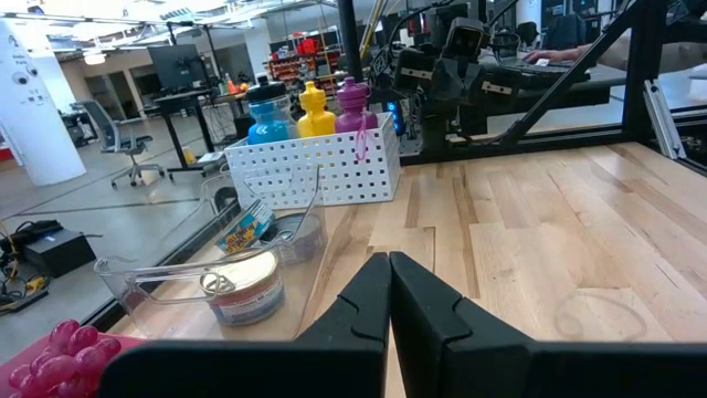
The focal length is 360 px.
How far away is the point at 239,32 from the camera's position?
4733mm

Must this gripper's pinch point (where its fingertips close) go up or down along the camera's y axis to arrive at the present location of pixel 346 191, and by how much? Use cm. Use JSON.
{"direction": "up", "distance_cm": 3.7}

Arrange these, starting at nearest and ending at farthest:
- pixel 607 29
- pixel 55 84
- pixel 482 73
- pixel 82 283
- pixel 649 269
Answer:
1. pixel 649 269
2. pixel 482 73
3. pixel 607 29
4. pixel 82 283
5. pixel 55 84

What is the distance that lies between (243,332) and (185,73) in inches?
183.85

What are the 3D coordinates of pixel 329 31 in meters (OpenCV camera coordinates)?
(-0.361, -2.280, 4.761)

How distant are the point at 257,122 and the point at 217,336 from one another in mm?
394

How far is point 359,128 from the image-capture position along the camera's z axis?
56.7cm

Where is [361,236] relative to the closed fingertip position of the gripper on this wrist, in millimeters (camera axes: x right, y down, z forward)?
(-3, 28, 392)

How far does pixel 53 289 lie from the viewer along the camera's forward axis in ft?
7.918

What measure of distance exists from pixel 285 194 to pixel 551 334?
1.519 feet

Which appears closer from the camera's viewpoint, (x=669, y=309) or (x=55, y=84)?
(x=669, y=309)

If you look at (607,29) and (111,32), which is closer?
(607,29)

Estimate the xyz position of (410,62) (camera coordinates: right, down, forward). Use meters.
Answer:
(0.081, -0.211, 0.539)

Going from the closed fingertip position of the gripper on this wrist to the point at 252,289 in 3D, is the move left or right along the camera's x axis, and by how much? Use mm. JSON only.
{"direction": "left", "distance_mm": 113}

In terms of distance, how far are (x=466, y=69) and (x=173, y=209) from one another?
3.563 metres

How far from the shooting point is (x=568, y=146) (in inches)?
26.66

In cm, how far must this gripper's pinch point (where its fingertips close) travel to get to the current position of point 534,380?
7.4

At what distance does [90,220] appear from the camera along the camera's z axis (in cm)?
358.4

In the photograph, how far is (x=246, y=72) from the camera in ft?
16.020

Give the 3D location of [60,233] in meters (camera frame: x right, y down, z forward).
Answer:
(-2.327, 0.248, 2.776)

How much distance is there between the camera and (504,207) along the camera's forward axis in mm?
507

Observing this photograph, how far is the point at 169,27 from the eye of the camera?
4.671 m

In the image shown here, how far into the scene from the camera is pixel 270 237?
46.9 cm

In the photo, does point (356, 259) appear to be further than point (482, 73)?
No

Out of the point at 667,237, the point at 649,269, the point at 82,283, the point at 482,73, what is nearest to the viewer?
the point at 649,269

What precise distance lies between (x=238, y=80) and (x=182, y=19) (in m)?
1.019

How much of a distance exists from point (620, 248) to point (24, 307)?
10.145ft
